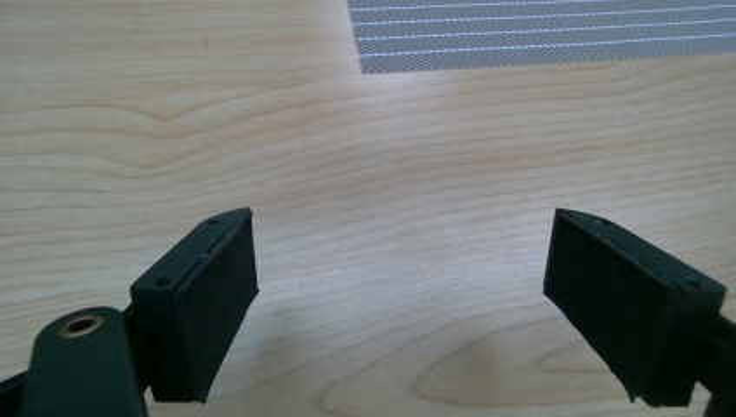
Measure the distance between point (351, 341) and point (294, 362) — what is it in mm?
18

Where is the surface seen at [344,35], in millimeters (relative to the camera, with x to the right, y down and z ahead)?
(-11, -86, 188)

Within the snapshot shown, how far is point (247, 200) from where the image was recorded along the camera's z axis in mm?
141

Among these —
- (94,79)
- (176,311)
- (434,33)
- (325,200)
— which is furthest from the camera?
(434,33)

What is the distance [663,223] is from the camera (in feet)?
0.464

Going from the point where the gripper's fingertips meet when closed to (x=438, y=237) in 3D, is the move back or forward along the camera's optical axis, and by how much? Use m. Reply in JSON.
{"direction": "forward", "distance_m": 0.024}

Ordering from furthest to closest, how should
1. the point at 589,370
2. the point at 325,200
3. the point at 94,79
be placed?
the point at 94,79 → the point at 325,200 → the point at 589,370

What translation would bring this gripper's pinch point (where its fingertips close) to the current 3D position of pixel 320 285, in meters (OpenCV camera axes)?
(-0.026, 0.019, 0.014)

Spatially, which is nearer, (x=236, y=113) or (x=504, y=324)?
(x=504, y=324)

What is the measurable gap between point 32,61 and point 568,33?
261 millimetres

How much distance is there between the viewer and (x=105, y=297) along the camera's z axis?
0.396ft

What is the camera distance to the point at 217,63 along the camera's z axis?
0.172 m

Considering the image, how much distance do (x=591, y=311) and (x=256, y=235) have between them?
10.4 centimetres

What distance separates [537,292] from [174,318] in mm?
112

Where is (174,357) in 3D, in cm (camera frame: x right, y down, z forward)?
(-3.3, 2.6, 6.5)

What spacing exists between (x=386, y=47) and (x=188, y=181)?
0.367ft

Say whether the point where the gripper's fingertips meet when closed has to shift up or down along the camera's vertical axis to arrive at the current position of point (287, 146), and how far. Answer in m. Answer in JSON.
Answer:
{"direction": "up", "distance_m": 0.032}

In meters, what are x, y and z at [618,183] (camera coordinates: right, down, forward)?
(0.102, -0.010, 0.150)

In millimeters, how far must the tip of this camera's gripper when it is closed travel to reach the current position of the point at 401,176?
42

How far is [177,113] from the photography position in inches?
6.32

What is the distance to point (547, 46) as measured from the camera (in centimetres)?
19.3

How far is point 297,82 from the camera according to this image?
0.557 ft

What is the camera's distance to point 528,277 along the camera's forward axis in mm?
130

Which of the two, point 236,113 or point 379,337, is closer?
point 379,337

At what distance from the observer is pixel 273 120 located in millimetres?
160

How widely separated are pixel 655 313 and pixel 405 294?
2.85 inches
